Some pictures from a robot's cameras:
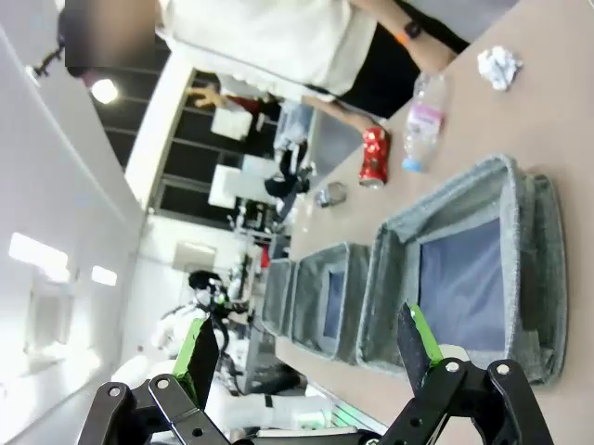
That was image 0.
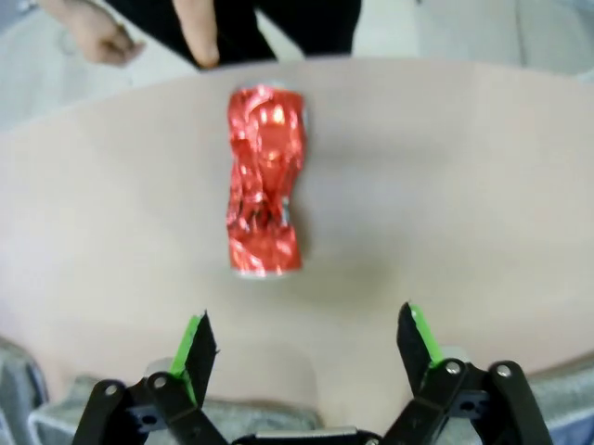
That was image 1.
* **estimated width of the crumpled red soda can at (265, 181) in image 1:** 4.4 cm
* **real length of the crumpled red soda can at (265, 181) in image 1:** 12.2 cm
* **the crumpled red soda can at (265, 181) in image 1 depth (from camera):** 21.7 cm
